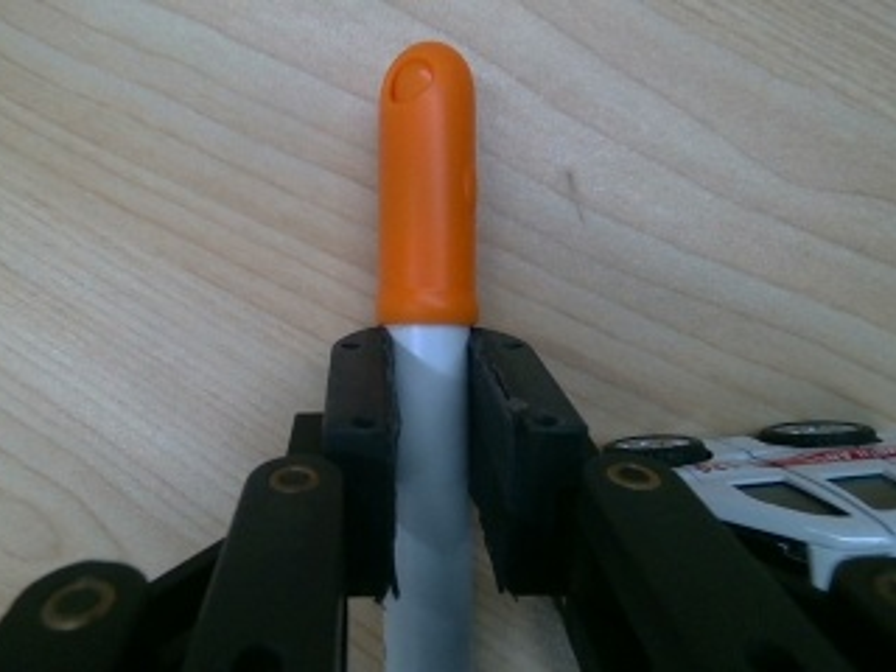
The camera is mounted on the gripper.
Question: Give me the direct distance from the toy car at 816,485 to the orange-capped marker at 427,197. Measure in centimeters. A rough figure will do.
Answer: Estimated: 6cm.

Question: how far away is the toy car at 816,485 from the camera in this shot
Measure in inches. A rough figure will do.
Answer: 3in.

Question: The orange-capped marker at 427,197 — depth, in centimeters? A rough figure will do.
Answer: Depth: 8cm.

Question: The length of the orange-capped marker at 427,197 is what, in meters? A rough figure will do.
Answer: 0.04m or so.

